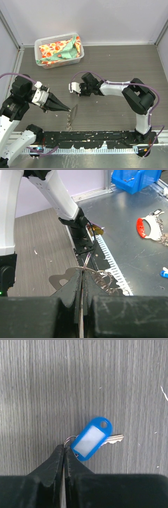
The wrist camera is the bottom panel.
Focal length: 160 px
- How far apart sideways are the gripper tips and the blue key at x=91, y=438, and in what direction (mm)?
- 26 mm to the right.
